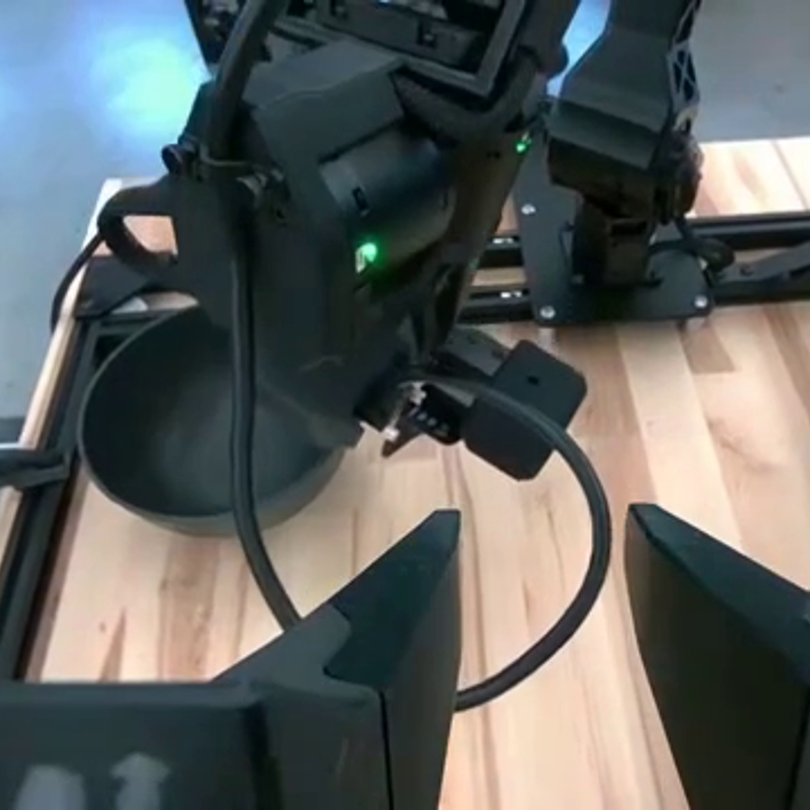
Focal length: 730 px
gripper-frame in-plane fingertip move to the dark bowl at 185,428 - left by 18.5 centimeters and down by 10.5 centimeters
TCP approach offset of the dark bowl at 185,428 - 31.3 centimeters
